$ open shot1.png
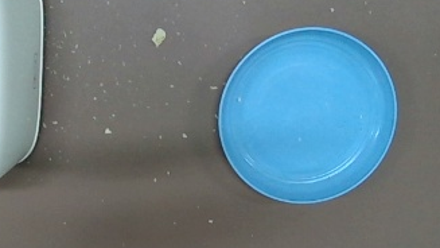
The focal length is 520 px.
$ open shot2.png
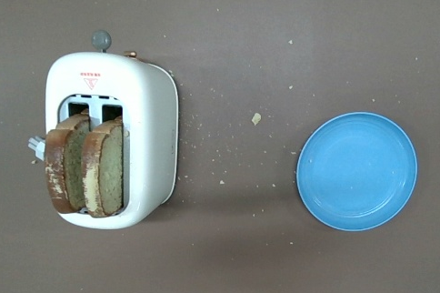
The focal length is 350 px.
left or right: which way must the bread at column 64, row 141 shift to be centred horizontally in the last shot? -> right
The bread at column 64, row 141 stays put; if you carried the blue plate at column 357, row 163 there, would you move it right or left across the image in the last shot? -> left
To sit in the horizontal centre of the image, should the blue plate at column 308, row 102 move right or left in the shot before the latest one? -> left
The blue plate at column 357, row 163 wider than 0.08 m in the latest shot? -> yes
